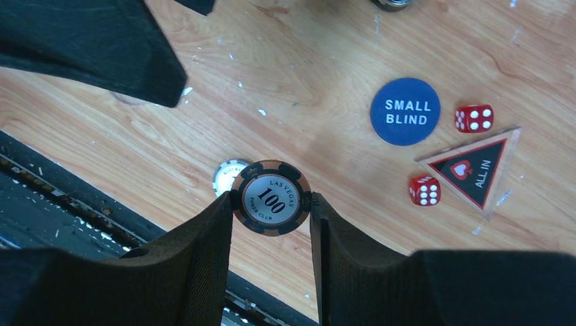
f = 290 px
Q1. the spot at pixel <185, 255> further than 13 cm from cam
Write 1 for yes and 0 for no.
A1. 0

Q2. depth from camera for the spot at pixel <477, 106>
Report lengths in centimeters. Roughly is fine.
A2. 19 cm.

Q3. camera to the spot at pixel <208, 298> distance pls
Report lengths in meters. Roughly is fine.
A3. 0.10 m.

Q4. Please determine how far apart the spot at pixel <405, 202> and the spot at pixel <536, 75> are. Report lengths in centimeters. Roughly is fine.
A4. 12 cm.

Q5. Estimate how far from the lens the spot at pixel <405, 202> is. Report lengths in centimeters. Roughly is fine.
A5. 23 cm.

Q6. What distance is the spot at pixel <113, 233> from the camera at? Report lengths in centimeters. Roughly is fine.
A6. 28 cm.

